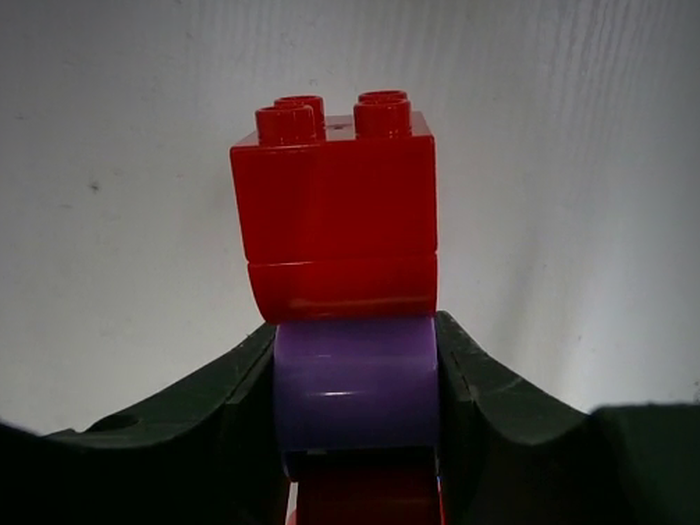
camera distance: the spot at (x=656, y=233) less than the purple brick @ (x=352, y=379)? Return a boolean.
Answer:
false
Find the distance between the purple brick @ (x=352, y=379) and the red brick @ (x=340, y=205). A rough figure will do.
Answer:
~33 mm
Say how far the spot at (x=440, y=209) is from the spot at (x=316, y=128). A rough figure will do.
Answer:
~87 mm
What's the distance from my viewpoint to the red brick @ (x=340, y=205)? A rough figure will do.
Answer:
~87 mm
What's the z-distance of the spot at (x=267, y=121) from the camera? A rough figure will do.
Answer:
~87 mm
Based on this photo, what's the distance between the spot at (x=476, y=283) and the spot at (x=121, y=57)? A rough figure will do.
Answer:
~126 mm
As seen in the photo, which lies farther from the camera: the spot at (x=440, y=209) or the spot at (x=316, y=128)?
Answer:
the spot at (x=440, y=209)
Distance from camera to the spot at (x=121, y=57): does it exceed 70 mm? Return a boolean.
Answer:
true
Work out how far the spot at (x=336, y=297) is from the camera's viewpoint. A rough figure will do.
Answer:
~98 mm
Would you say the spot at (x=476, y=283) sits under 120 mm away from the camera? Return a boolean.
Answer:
false
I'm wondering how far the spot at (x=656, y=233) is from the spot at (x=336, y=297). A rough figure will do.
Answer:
~126 mm
